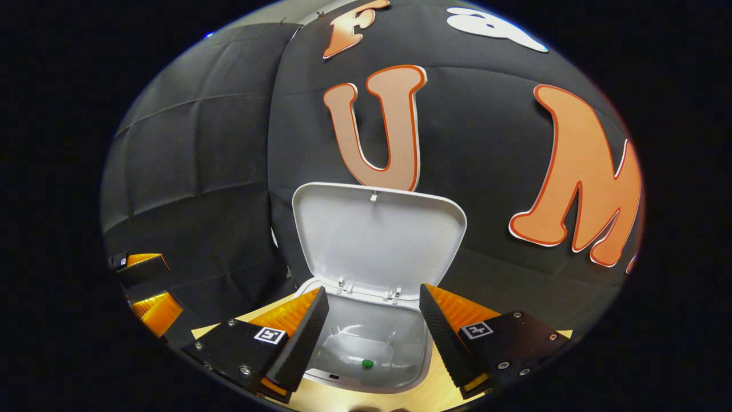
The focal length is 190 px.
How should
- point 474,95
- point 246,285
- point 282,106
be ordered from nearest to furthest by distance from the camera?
1. point 474,95
2. point 282,106
3. point 246,285

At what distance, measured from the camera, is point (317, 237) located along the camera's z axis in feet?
0.680

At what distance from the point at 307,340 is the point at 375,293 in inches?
6.96

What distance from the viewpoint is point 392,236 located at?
7.44 inches

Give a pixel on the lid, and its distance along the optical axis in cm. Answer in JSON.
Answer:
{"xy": [377, 234], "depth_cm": 19.1}

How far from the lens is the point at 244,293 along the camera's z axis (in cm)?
63.1

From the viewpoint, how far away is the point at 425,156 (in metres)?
0.302

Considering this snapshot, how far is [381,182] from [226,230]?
1.946 feet

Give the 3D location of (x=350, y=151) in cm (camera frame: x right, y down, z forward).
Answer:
(-3.8, -15.8, 41.4)

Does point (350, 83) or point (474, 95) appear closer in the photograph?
point (474, 95)

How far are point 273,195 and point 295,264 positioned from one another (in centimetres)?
37.4

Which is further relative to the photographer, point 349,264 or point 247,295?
point 247,295

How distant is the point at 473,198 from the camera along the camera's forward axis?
27.5 centimetres

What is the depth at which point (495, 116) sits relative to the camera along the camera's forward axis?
0.636 ft

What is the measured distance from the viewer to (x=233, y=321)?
0.213ft

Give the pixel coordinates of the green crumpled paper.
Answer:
[367,363]

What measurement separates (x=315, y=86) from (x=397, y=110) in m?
0.315

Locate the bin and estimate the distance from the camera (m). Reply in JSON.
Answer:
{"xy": [374, 323], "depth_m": 0.283}

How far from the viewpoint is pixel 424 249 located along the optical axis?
19.2 centimetres

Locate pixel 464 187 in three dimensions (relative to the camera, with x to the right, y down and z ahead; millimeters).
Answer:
(166, -45, 278)
